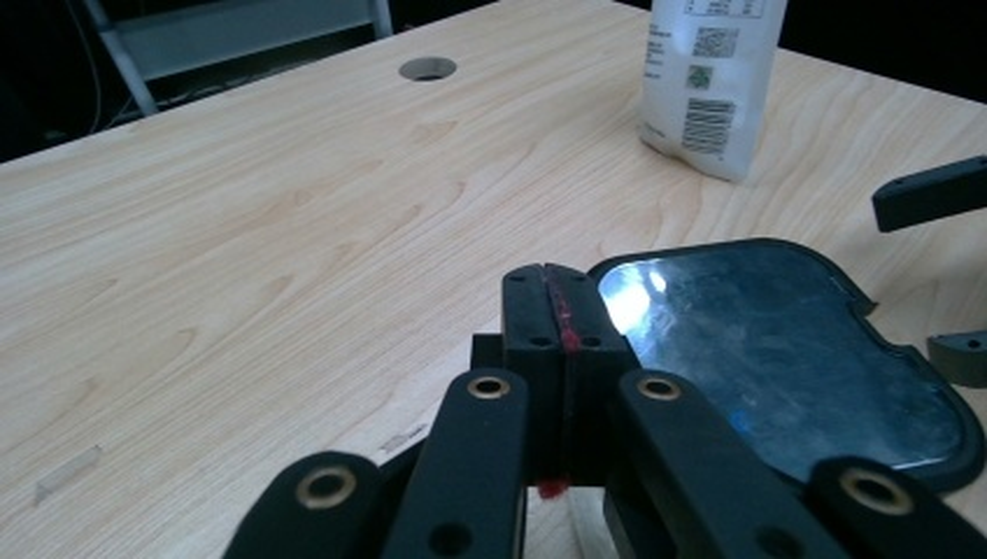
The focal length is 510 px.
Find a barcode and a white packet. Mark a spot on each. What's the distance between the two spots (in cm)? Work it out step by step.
Barcode: pixel (708, 112), depth ≈ 29.1 cm
White packet: pixel (713, 36), depth ≈ 26.9 cm
Gap across the image ≈ 3.5 cm
Depth gap = 29.1 - 26.9 = 2.2 cm
Total distance = √(gap across the image² + depth gap²) = √(3.5² + 2.2²) = 4.1 cm
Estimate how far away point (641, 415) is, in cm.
6.6
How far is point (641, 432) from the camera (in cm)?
6.4
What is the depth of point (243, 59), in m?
1.449
